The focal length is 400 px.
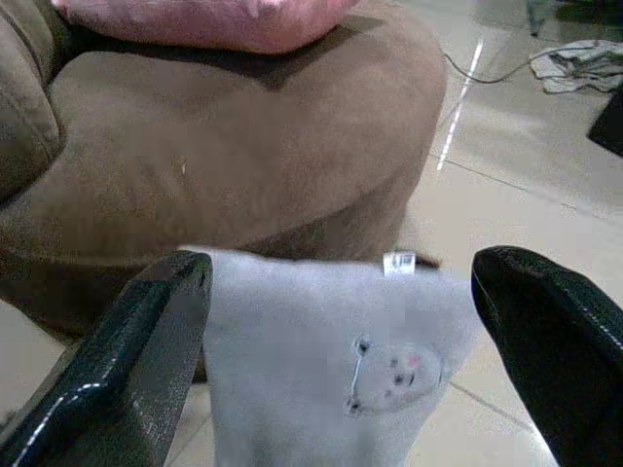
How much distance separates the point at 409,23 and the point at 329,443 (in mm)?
628

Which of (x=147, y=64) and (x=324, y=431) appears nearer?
(x=324, y=431)

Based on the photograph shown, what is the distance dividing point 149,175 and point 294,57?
23.5 cm

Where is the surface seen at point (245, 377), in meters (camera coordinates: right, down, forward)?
(-0.056, 0.131, 0.349)

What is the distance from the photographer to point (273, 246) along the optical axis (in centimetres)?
39.9

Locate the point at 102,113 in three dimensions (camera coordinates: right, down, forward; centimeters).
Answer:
(-23.3, -13.0, 44.8)

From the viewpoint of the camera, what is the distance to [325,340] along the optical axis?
0.333 metres

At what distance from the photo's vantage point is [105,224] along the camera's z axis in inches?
14.12

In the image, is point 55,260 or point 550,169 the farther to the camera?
point 550,169

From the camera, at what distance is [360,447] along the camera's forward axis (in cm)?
36.1

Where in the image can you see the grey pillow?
(332, 359)

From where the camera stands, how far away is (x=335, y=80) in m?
0.479

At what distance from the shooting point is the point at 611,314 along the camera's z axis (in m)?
0.065

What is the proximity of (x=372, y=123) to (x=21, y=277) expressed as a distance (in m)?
0.408

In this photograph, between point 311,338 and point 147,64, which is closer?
point 311,338

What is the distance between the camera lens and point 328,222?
426mm

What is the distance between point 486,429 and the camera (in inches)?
23.89

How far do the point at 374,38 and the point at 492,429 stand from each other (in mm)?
613
